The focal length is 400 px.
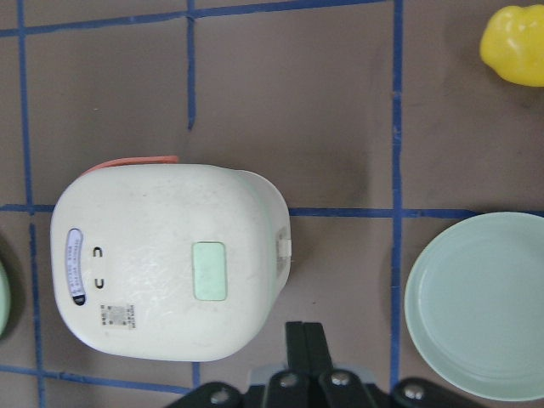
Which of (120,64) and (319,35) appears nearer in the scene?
(319,35)

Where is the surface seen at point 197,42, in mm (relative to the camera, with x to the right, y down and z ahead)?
(-93, -196, 481)

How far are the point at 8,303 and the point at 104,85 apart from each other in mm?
329

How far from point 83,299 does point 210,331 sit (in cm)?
10.8

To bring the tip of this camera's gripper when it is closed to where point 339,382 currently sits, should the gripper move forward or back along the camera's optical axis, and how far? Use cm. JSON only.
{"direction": "back", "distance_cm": 4.8}

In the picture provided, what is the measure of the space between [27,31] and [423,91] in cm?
51.7

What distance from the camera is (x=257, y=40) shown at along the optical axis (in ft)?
1.53

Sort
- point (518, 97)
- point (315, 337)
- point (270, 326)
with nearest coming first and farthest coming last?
1. point (315, 337)
2. point (518, 97)
3. point (270, 326)

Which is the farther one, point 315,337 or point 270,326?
point 270,326

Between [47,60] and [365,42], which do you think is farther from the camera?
[47,60]

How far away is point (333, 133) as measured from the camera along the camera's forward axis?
0.46 m

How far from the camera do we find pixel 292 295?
0.48 m

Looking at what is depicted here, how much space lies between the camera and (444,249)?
0.43 metres

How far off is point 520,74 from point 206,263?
13.67 inches

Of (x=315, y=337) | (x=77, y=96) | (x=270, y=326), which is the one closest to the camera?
(x=315, y=337)

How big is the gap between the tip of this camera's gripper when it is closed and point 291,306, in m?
0.33

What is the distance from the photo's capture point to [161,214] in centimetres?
30.1

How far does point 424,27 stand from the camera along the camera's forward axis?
0.43 metres

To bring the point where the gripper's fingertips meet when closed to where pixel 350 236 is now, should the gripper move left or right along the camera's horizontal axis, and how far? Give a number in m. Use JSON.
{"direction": "right", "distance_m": 0.077}

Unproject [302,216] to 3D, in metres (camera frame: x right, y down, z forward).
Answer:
(0.034, 0.015, 0.470)

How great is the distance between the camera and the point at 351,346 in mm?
468

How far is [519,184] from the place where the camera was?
1.375ft

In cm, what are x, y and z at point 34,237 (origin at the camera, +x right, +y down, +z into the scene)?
(-33.4, 4.7, 55.0)

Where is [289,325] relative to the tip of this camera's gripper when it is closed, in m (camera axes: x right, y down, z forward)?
(-0.006, -0.010, -0.006)

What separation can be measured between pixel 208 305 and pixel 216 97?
27.6cm

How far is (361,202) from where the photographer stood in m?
0.45

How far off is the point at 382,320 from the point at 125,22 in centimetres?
48.3
